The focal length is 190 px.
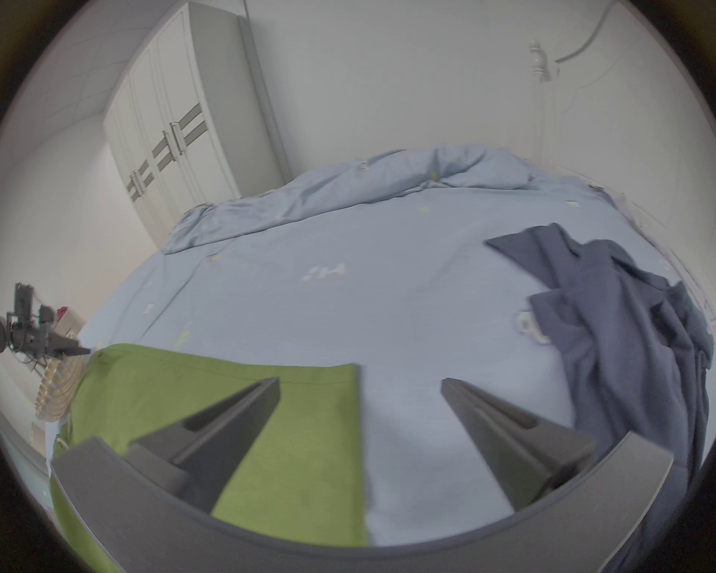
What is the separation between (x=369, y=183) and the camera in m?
0.40

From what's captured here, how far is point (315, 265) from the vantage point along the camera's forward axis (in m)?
0.25

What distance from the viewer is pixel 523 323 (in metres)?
0.12

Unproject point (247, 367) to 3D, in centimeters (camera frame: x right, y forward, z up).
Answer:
(-9.4, 14.3, -6.9)

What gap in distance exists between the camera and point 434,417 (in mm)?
95

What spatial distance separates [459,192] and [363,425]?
0.44 metres

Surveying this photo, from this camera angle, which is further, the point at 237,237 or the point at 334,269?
the point at 237,237

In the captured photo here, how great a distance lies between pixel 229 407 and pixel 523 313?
202mm

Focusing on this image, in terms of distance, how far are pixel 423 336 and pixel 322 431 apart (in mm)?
95

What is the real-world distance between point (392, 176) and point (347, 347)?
398 millimetres

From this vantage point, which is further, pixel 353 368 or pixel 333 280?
pixel 333 280

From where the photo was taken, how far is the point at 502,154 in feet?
1.17

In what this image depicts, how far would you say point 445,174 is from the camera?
0.40 metres

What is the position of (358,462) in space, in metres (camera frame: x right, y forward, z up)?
(0.001, 0.082, -0.095)

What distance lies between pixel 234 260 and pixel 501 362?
410 millimetres

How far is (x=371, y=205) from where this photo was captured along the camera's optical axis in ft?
1.27

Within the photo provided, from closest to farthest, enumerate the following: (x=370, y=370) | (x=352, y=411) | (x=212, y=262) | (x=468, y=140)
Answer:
(x=352, y=411) < (x=370, y=370) < (x=212, y=262) < (x=468, y=140)

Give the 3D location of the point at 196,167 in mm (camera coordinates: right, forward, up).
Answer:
(-1006, 862, 740)

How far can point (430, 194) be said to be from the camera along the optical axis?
1.237ft

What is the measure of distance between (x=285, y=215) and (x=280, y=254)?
16.9 cm

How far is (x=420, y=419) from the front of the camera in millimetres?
96

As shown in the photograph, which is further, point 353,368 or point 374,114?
point 374,114

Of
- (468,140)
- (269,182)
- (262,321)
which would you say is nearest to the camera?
(262,321)
